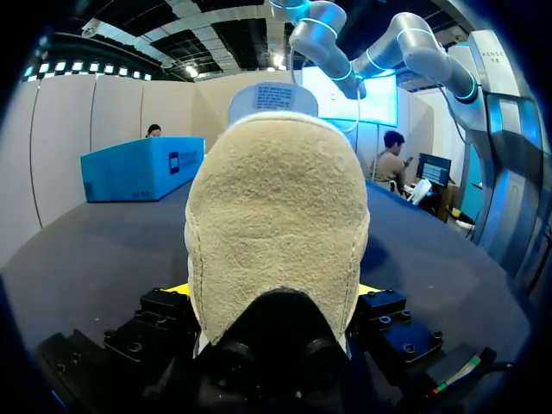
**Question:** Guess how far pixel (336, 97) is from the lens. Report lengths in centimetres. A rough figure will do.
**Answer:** about 156 cm

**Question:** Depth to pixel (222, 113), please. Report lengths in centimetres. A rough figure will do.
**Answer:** about 221 cm

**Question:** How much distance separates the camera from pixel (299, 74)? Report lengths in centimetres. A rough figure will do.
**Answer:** about 177 cm

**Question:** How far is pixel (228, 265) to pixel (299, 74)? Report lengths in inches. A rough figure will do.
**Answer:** about 96 in

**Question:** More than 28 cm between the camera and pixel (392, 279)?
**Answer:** no

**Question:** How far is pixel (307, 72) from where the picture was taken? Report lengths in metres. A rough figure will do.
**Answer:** about 1.60 m

